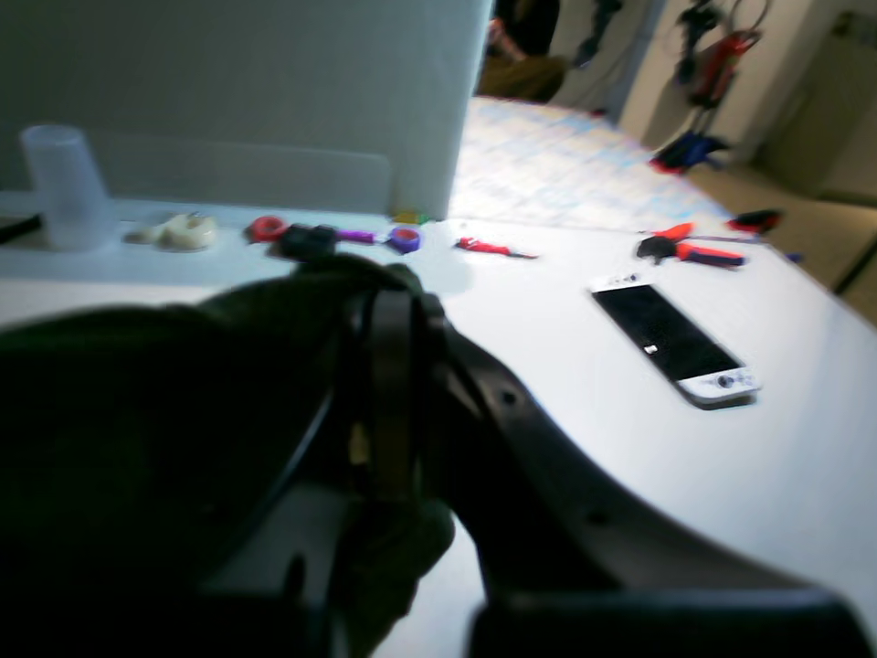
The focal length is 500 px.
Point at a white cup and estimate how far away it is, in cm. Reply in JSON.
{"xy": [64, 186], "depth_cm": 57.6}
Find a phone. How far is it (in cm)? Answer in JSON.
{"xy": [671, 342], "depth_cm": 62.7}
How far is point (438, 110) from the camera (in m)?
0.714
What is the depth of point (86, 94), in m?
0.636
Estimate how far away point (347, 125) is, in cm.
71.0
